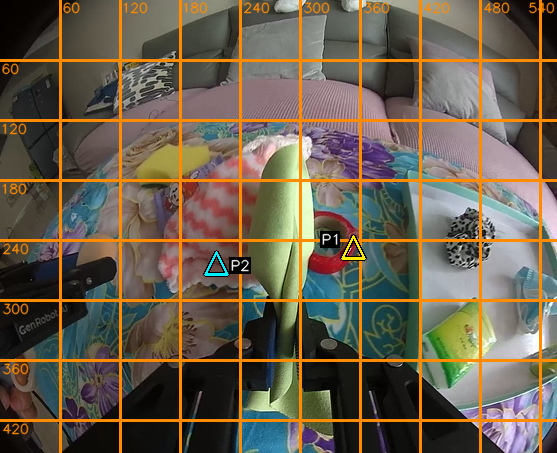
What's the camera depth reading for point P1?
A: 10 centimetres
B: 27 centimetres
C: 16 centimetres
C
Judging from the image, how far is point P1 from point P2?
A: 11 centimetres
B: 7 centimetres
A
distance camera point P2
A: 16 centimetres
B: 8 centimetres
A
